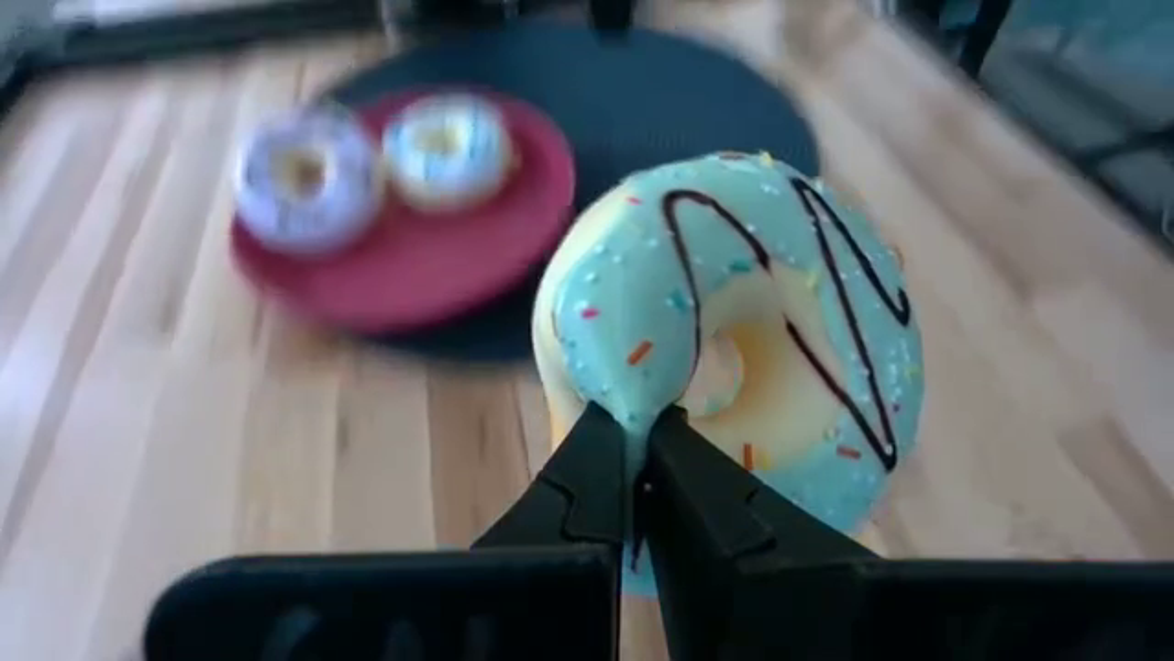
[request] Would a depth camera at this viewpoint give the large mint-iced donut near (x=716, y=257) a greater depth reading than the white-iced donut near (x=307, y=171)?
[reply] No.
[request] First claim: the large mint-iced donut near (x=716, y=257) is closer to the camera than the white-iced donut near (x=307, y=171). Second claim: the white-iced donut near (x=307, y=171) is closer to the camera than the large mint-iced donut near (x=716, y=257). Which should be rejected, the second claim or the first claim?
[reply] The second claim.
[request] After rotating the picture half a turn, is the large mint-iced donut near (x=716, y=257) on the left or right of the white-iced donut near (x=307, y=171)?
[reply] Left.
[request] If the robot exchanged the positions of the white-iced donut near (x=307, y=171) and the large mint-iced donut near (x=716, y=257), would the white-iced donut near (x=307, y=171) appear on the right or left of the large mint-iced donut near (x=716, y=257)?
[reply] Right.
